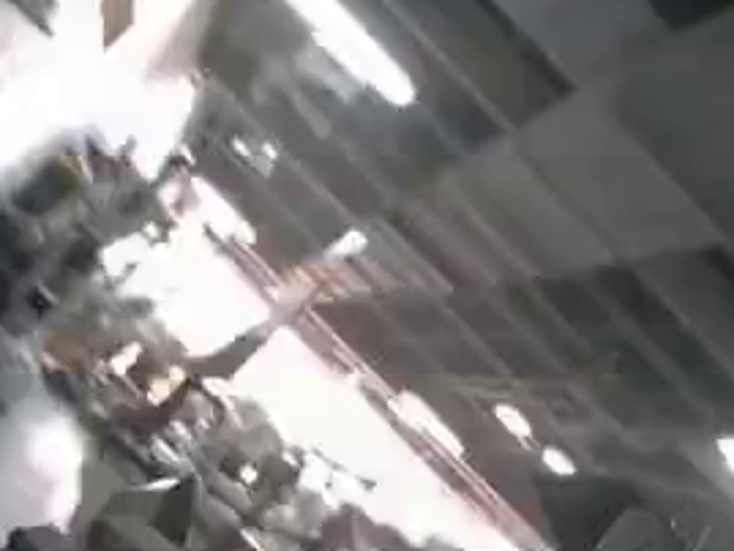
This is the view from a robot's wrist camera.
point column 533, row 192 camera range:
6.03 m
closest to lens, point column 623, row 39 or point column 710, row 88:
Point column 710, row 88
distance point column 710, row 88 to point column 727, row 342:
2.26 m
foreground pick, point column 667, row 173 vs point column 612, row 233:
Point column 667, row 173
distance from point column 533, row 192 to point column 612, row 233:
0.69 m
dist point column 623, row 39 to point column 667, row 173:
0.78 m
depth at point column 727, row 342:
5.75 m
